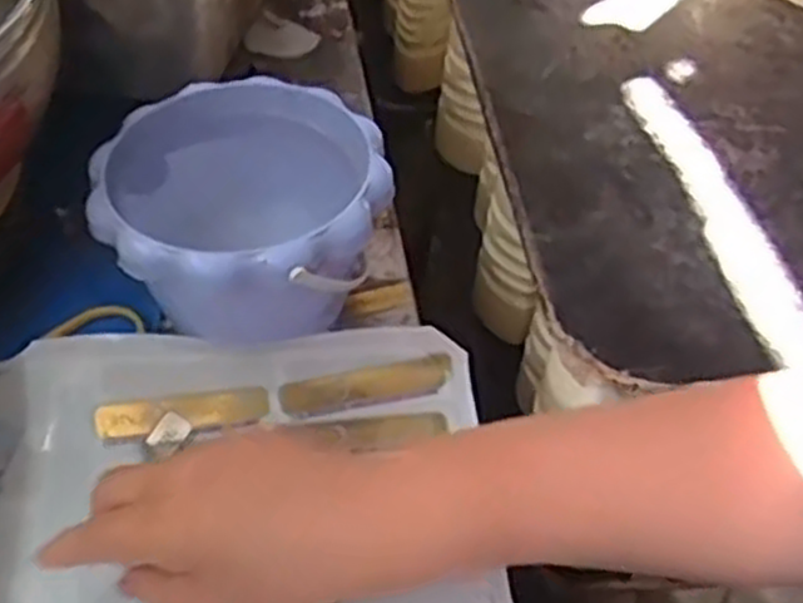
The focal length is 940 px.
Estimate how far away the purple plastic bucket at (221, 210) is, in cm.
53.7
